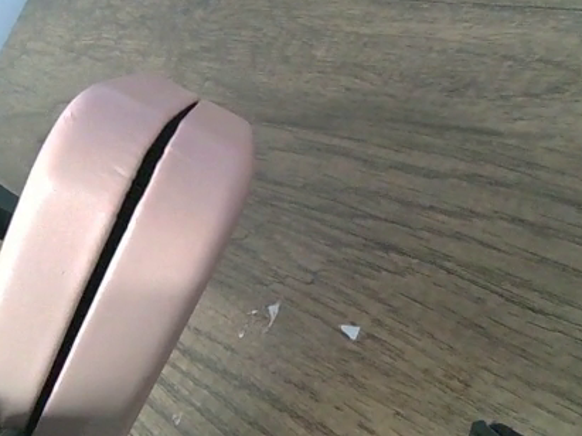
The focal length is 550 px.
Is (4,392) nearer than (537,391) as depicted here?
Yes

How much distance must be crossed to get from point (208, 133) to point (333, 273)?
0.134 meters

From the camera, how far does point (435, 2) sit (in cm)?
23.6

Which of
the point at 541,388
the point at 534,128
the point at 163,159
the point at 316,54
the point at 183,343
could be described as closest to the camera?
the point at 163,159

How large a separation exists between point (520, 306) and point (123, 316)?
0.128 meters

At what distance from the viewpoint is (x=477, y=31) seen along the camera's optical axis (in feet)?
0.714

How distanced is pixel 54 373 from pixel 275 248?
0.507 feet

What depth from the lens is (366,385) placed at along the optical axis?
0.186 metres

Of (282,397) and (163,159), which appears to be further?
(282,397)

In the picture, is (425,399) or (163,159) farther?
(425,399)

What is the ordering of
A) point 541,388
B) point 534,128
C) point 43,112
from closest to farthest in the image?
point 541,388 < point 534,128 < point 43,112

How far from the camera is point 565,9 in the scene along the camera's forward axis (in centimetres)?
20.0

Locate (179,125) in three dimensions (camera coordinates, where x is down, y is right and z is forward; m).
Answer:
(-0.014, -0.017, 0.085)

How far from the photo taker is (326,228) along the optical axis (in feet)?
0.731

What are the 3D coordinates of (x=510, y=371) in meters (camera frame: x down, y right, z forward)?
(0.045, 0.063, 0.163)

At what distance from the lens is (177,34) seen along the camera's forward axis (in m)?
0.354

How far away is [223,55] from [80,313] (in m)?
0.254

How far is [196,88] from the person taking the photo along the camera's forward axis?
1.041ft

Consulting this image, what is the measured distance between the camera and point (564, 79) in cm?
19.0

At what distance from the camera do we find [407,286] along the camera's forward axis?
193 mm

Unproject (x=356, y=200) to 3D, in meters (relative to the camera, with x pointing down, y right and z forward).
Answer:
(-0.007, 0.025, 0.220)

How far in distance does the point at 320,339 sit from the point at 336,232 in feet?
0.138

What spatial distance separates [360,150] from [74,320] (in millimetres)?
164
